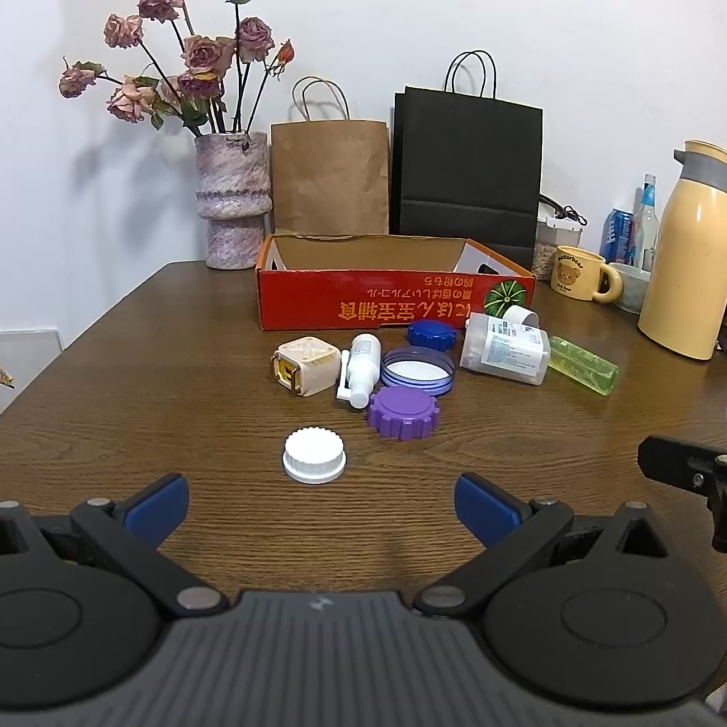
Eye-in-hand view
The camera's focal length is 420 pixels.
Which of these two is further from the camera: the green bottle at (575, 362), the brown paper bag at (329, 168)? brown paper bag
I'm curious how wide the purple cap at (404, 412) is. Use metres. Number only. 0.053
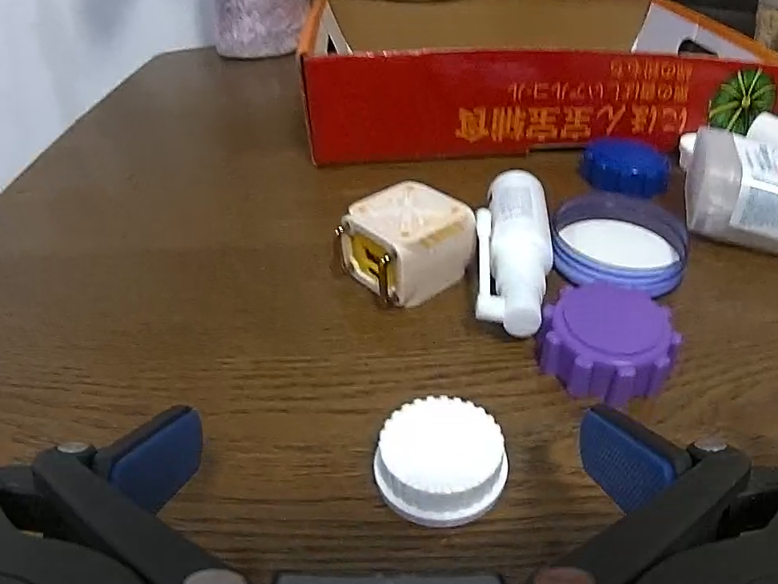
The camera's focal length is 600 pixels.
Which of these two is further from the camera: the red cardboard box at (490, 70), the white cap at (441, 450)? red cardboard box
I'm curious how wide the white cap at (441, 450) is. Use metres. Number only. 0.039
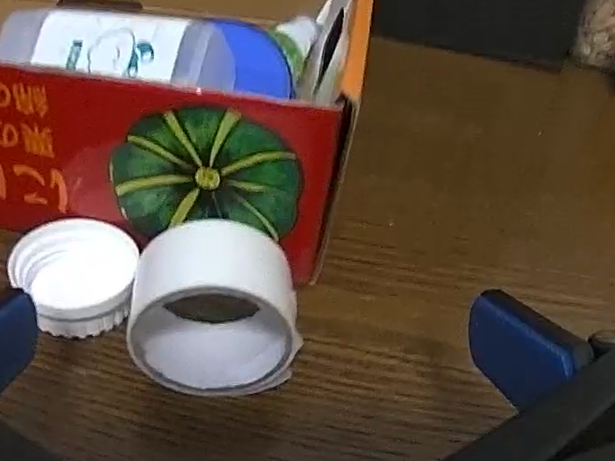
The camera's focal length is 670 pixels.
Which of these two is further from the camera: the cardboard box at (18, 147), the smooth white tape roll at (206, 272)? cardboard box
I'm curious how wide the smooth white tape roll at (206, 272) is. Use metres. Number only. 0.040
